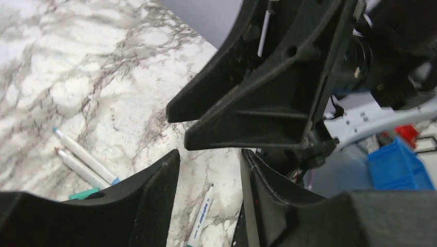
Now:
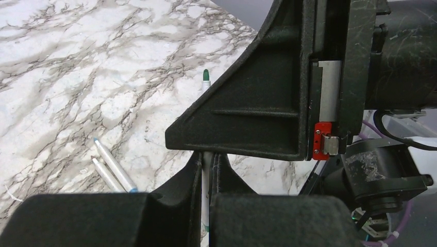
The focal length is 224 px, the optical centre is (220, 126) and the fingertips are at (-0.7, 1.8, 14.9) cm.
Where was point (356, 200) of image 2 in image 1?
[298, 164]
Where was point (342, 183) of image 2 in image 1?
[285, 153]
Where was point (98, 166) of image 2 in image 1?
[69, 158]
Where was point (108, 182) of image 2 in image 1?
[86, 175]
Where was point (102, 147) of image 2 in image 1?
[69, 138]
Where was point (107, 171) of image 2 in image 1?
[80, 163]
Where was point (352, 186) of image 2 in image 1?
[296, 154]
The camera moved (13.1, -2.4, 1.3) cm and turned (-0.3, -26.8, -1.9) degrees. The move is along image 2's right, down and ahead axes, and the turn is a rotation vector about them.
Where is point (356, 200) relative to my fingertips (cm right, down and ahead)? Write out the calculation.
Match in image 1: (298, 164)
Lens distortion: small
Without the rotation = (298, 164) rotated by (0.3, 26.8, 1.9) degrees = (450, 182)
Disparity in x = 450 - 356 = 94 px
Pixels from centre = 450 - 220 = 230 px
Depth = (focal length · move right - pixels from centre · move ahead) / disparity = (224 · 13.1 - 230 · 1.3) / 94 = (2934.4 - 299) / 94 = 2635.4 / 94 = 28.0 cm
Right of the camera ≈ 17.3 cm
Down from the camera ≈ 9.5 cm
From the fingertips = (right, down, depth) - fingertips = (17.3, 9.5, 28.0) - (-0.7, 1.8, 14.9) = (18.0, 7.7, 13.1) cm
Between the fingers? no
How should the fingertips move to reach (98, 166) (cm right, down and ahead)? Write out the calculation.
Match in image 1: (69, 158)
Lens distortion: small
Without the rotation = (69, 158) rotated by (0.3, 26.8, 1.9) degrees = (191, 149)
Disparity in x = 191 - 98 = 93 px
Pixels from centre = 191 - 220 = -29 px
Depth = (focal length · move right - pixels from centre · move ahead) / disparity = (224 · 13.1 - (-29) · 1.3) / 93 = (2934.4 - (-37.7)) / 93 = 2972.1 / 93 = 32.0 cm
Right of the camera ≈ -17.7 cm
Down from the camera ≈ 5.8 cm
From the fingertips = (right, down, depth) - fingertips = (-17.7, 5.8, 32.0) - (-0.7, 1.8, 14.9) = (-17.0, 4.0, 17.1) cm
Between the fingers? no
